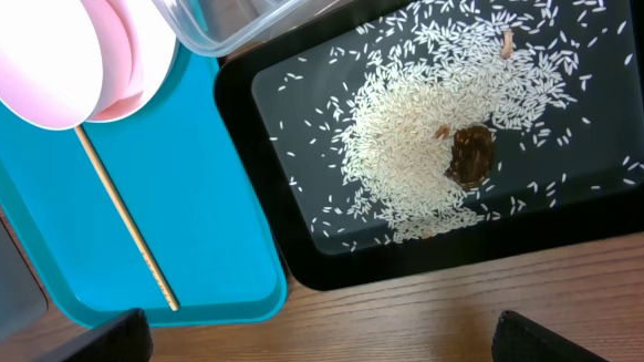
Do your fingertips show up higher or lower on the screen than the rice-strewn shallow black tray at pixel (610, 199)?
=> lower
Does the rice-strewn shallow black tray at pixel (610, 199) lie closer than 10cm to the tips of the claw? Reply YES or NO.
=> NO
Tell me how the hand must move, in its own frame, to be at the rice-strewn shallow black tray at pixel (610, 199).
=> right by 20.0cm, down by 3.3cm and forward by 15.3cm
